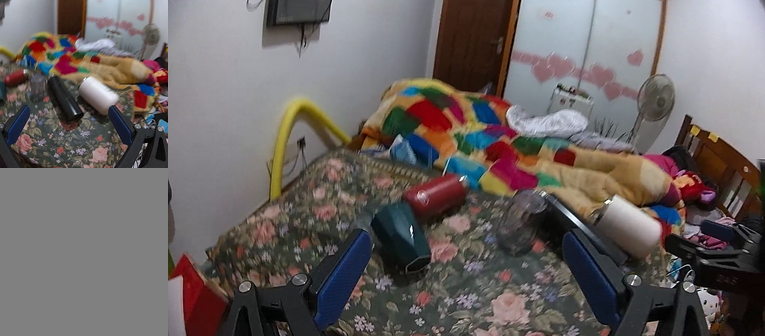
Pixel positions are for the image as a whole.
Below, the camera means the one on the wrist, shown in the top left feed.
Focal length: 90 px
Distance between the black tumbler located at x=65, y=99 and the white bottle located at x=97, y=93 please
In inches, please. Around 4 inches
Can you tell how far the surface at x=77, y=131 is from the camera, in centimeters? Around 26 centimeters
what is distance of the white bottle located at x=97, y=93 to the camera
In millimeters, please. Around 288 millimeters
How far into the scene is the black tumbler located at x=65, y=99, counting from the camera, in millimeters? Around 276 millimeters
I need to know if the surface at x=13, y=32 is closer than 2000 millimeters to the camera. Yes
